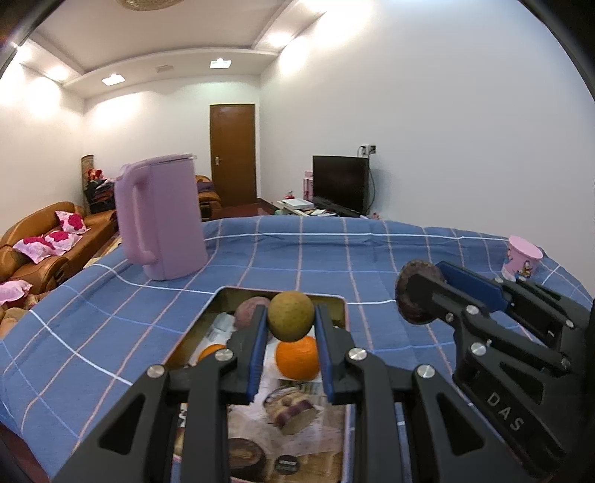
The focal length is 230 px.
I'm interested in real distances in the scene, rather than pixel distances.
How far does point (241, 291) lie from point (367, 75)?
193.6 centimetres

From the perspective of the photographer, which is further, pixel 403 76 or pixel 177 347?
pixel 403 76

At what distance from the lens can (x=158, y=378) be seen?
0.060 metres

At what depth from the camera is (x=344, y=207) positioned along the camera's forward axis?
1819 mm

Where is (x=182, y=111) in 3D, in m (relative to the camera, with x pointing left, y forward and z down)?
(1.959, 3.162, -2.578)

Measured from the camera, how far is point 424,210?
1256mm

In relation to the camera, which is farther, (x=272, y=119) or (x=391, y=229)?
(x=272, y=119)

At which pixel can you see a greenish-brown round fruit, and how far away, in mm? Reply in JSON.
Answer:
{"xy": [291, 315], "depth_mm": 105}

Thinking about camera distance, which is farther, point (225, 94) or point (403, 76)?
point (225, 94)

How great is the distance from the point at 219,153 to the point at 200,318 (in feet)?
13.931

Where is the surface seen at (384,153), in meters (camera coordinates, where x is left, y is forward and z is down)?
(-0.687, 1.452, -0.738)

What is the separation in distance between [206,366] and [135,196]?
33.8 centimetres

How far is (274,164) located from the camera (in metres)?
3.496

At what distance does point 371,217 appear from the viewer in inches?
62.39

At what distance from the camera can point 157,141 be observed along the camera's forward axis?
124.85 inches

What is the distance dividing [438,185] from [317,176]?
1.210m

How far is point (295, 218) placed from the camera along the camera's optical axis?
472 millimetres

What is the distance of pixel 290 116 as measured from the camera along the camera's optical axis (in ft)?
8.734
